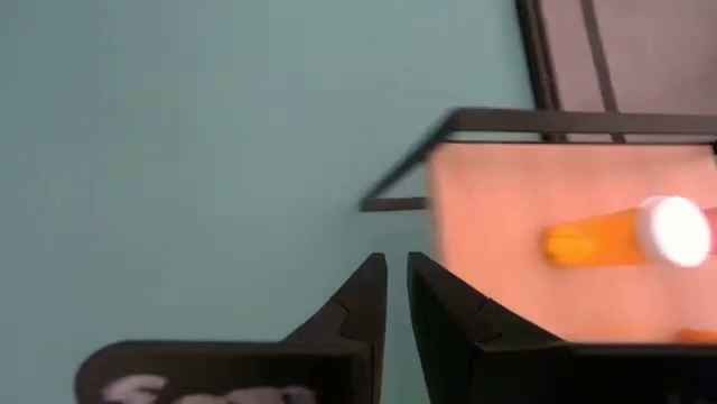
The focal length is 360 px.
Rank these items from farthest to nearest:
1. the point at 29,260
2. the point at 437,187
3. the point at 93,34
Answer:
1. the point at 93,34
2. the point at 29,260
3. the point at 437,187

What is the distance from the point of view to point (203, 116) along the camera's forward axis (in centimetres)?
30.3

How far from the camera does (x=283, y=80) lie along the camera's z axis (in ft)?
1.07

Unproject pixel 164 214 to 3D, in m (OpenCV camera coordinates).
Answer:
(-0.153, 0.009, 0.281)

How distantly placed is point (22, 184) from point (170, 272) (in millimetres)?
123

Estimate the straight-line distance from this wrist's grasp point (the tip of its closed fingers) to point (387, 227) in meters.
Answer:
0.21

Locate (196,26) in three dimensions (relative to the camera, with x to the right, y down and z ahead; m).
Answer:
(-0.144, -0.156, 0.316)

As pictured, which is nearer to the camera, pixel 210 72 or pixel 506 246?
pixel 506 246

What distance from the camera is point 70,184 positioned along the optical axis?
270mm

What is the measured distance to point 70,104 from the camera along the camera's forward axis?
280 mm

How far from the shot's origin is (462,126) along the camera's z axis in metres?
0.15

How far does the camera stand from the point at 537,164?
19.1 cm

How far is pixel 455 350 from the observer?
66 millimetres

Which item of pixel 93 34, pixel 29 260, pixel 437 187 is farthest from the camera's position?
pixel 93 34

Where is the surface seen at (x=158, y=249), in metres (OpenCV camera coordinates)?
(-0.154, 0.035, 0.275)

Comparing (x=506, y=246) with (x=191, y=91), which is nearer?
(x=506, y=246)

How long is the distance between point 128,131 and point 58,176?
0.06 meters

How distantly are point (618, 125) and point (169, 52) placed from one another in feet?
1.08

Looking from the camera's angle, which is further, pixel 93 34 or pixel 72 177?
pixel 93 34

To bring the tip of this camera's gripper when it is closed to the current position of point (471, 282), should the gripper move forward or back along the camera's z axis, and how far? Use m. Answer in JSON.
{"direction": "forward", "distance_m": 0.060}

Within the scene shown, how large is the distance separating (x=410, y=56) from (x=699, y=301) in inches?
11.59

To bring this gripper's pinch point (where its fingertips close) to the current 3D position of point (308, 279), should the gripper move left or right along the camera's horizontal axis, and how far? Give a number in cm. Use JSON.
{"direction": "left", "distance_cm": 5.3}

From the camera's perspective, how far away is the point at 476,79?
377 mm

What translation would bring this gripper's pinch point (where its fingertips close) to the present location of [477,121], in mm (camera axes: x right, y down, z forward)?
(39, -53, 43)

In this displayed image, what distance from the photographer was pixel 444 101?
1.190 feet

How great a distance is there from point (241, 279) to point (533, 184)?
0.22 metres

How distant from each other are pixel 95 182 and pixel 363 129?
221mm
